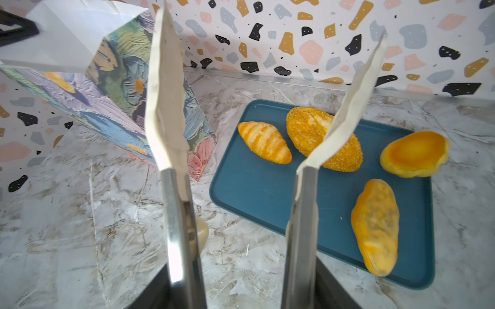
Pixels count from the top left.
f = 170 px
Prompt: How deep is the round bun located at (415,153) relative to the fingertips, in the gripper's pointing direction?
Response: Approx. 194 mm.

Prompt: teleop check: sideways distance from claw to the striped croissant located at (263,142)?
Response: Right by 44 mm.

Prompt: Is the speckled loaf located at (346,157) positioned less than 450 mm from the arm's fingertips? Write 1 for yes and 0 for no.
Response: 1

Prompt: Could you estimate how far the teal tray located at (254,192) is from the fingertips of the gripper?
Response: Approx. 258 mm.

Prompt: Say how far the tool tip is from the long roll located at (377,227).
Response: Approx. 265 mm.

